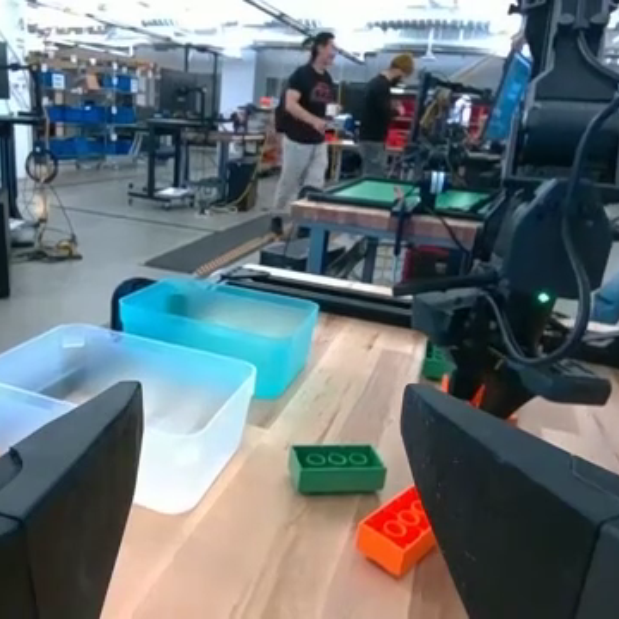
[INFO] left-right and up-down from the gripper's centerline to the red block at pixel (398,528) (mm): right by 90, down by 182
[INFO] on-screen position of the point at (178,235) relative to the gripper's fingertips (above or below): above
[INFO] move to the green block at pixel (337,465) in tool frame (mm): right by 64, down by 180, forward by 239
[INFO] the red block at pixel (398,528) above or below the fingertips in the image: below
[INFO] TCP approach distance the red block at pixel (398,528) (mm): 177
